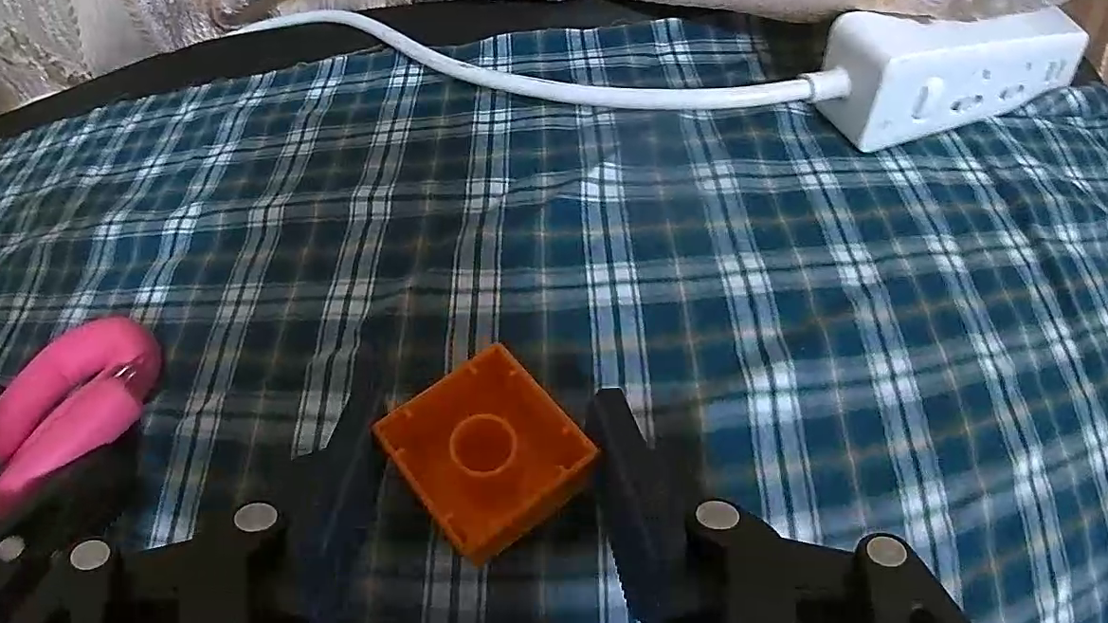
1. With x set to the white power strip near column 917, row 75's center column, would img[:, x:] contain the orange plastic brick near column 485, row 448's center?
no
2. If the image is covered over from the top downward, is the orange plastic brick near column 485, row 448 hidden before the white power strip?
no
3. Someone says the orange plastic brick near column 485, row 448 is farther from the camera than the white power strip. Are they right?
no
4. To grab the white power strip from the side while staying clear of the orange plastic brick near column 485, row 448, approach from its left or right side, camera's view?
right
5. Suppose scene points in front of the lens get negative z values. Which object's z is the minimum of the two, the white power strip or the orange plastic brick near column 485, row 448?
the white power strip
